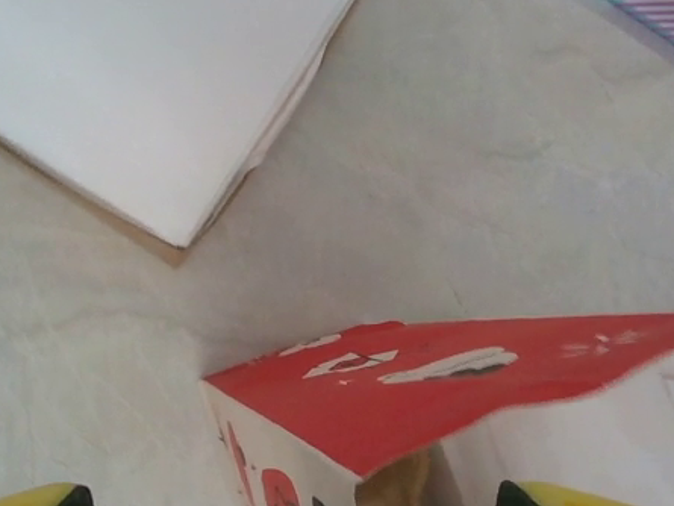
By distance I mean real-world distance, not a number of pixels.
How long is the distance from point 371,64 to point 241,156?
0.475 feet

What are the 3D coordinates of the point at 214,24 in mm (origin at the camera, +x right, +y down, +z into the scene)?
(-66, -122, 322)

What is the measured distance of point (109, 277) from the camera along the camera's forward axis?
337mm

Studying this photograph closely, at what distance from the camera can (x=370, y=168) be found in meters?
0.401

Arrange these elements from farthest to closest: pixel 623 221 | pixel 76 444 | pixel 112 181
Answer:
pixel 623 221 > pixel 76 444 > pixel 112 181

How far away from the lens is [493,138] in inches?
17.11

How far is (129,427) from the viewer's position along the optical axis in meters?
0.327

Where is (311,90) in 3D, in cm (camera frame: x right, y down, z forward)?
(-1.7, -10.6, 39.6)

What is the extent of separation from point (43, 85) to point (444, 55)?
26.9 cm

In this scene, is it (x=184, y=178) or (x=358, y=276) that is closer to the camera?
(x=184, y=178)

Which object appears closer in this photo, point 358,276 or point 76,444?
point 76,444

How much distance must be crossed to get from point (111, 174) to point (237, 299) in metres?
0.108

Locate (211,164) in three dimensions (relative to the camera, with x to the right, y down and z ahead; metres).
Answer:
(-0.066, -0.046, 0.309)

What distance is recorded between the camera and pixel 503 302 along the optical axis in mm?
417

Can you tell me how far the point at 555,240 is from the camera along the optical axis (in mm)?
437

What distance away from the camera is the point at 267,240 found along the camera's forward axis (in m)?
0.371

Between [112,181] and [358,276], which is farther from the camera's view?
[358,276]

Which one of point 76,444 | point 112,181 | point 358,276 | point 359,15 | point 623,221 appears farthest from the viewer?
point 623,221

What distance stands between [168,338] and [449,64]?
0.885ft

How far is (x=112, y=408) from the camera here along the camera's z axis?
32.6 cm

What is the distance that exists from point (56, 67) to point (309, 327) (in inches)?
7.95

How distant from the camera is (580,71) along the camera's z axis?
0.469 metres

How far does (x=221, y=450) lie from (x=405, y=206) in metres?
0.196
